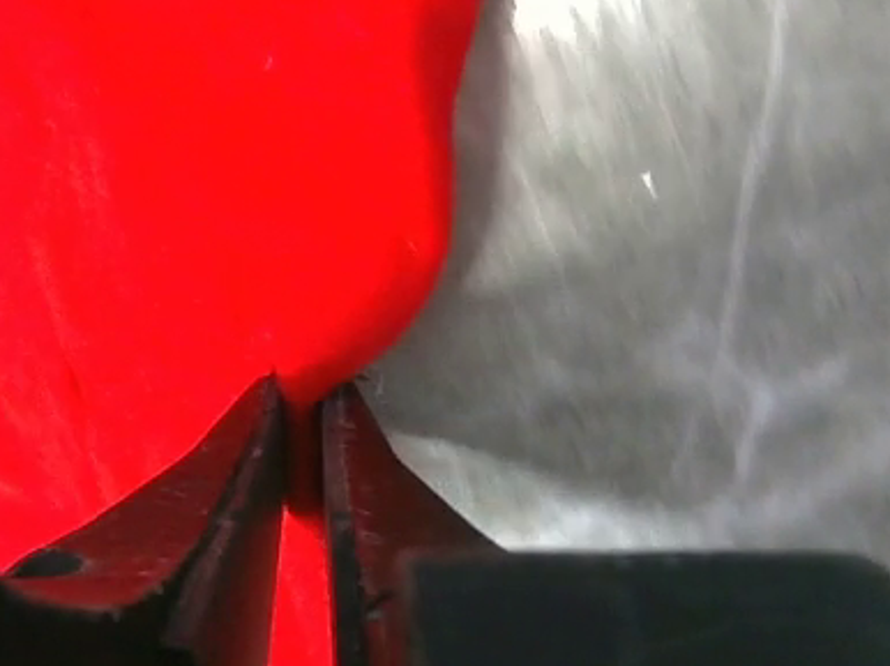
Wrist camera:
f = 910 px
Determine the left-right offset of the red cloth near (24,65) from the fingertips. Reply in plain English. The lateral offset of the red cloth near (24,65) from the gripper fingertips is 4.8 centimetres left.
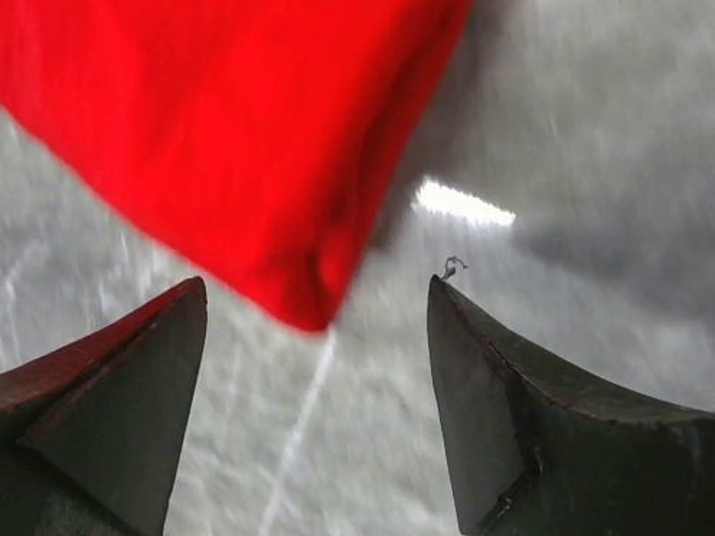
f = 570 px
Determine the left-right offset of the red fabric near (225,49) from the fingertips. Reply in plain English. The lateral offset of the red fabric near (225,49) from the gripper fingertips is 2.7 centimetres left.
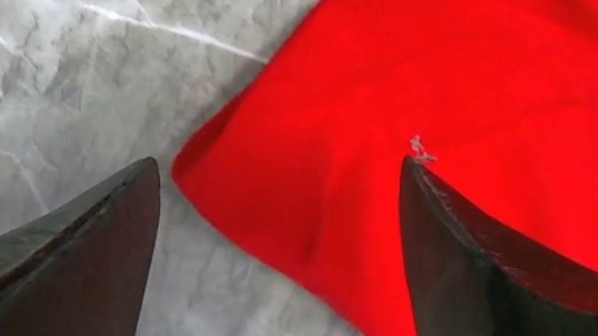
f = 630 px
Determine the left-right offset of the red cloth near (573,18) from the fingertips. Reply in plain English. The lateral offset of the red cloth near (573,18) from the gripper fingertips is 9.3 centimetres right.
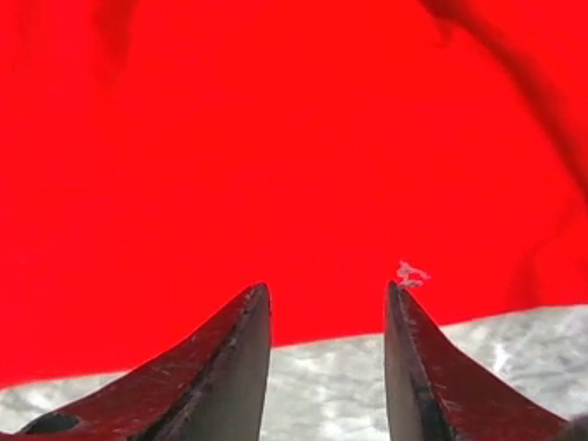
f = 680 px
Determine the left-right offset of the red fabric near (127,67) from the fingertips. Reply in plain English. The lateral offset of the red fabric near (127,67) from the gripper fingertips is 7.4 centimetres left.
